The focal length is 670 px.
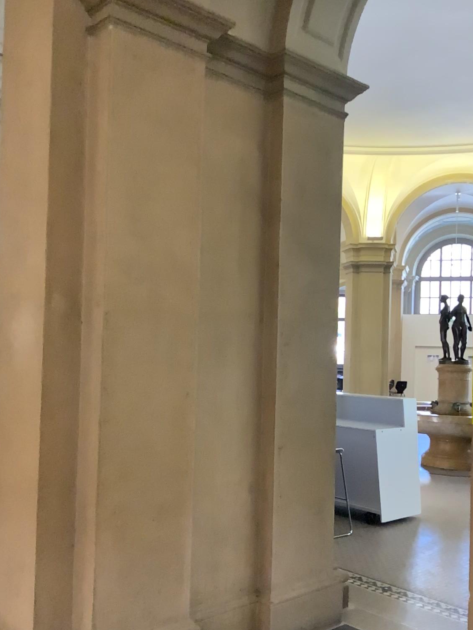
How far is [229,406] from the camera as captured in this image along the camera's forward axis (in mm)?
3553

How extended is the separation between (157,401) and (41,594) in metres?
0.99

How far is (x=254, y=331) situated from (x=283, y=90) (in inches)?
53.5

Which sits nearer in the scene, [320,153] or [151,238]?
[151,238]

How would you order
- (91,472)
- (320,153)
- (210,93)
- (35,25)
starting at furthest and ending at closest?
(320,153)
(210,93)
(35,25)
(91,472)

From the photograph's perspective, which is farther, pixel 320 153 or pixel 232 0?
pixel 320 153

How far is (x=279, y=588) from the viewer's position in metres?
3.63

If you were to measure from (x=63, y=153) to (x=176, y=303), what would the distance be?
843 millimetres

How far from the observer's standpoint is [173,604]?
122 inches

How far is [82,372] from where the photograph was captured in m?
3.01

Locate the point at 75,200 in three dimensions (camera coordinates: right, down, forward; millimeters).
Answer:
(-718, -513, 3032)

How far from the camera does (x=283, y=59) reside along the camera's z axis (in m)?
3.75

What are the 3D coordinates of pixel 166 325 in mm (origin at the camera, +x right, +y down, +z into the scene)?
(-327, 51, 3149)

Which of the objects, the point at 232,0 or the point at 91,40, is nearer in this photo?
the point at 91,40

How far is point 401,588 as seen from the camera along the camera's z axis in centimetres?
438

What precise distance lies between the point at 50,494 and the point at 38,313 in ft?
2.68

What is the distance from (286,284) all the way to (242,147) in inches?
31.1

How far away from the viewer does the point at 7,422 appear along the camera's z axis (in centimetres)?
302

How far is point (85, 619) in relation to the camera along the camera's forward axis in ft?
9.43

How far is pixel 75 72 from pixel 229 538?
241cm

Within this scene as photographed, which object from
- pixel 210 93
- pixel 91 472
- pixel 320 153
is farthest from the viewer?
pixel 320 153

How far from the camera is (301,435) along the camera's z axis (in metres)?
3.76

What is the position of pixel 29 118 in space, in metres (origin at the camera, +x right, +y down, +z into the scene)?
(-0.96, -0.91, 3.17)
